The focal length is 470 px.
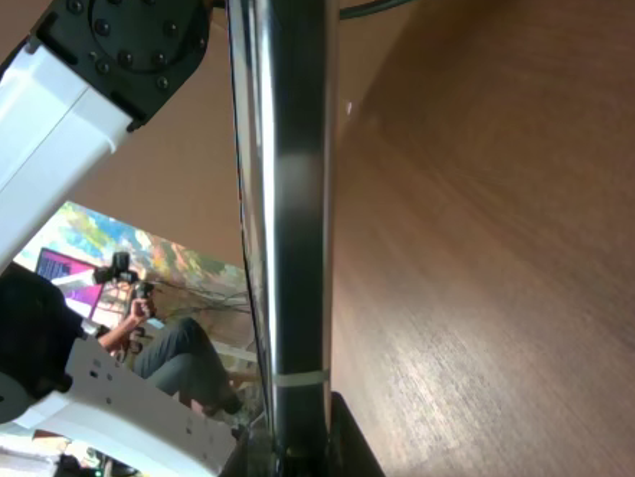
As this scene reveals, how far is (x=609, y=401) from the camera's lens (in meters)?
0.323

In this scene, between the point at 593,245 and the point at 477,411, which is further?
the point at 477,411

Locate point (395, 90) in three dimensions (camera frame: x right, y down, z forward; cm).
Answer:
(13.0, -24.9, 78.7)

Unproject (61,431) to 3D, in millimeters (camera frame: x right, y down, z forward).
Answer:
(-192, 144, 344)

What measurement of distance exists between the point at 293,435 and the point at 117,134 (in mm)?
199

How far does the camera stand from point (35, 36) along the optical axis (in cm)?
19.8

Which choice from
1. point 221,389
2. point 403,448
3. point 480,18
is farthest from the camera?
point 221,389

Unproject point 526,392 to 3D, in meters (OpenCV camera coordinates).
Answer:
(0.170, 0.126, 0.380)

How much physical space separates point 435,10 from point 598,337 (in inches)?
24.25

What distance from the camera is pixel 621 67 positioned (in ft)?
1.367

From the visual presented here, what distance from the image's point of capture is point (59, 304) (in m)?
0.351

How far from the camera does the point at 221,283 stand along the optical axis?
2.719 metres

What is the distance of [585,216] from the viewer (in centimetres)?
39.2

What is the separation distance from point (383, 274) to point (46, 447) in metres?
1.424

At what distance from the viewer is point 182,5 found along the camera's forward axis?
197mm

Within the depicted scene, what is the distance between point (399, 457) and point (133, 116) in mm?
413

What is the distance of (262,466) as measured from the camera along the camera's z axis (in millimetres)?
63

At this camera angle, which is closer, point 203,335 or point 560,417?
point 560,417

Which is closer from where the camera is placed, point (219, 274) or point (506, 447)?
point (506, 447)

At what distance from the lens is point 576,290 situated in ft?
1.233

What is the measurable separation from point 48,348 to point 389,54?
749 mm

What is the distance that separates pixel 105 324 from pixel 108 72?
8.028 ft

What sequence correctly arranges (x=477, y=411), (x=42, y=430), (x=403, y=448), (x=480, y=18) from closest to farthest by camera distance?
(x=42, y=430) → (x=477, y=411) → (x=403, y=448) → (x=480, y=18)
